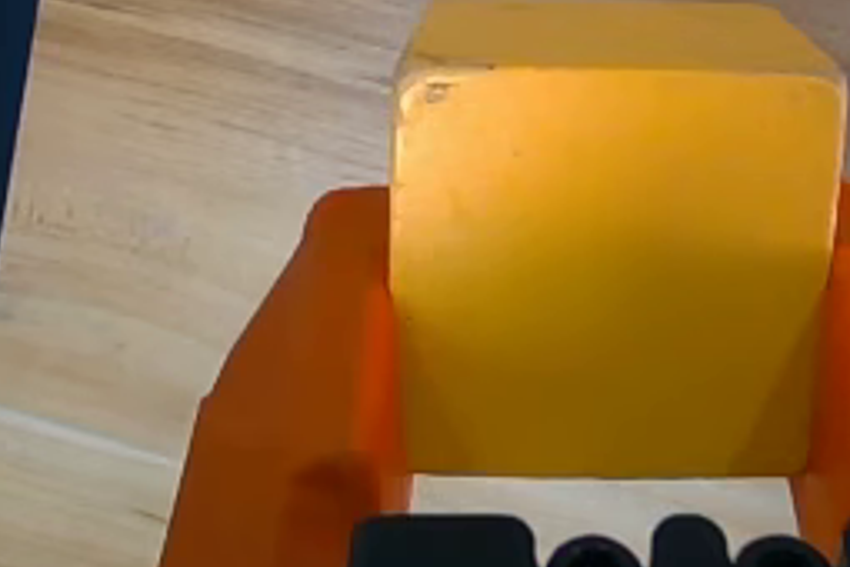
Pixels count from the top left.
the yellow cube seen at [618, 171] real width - 0.041 m
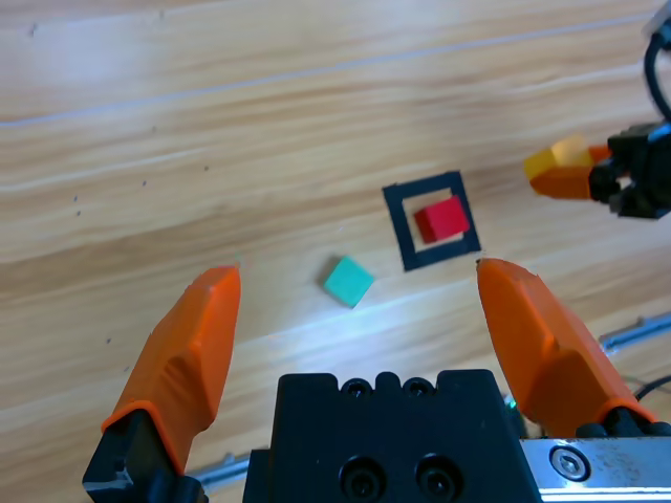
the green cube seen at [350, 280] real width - 0.040 m
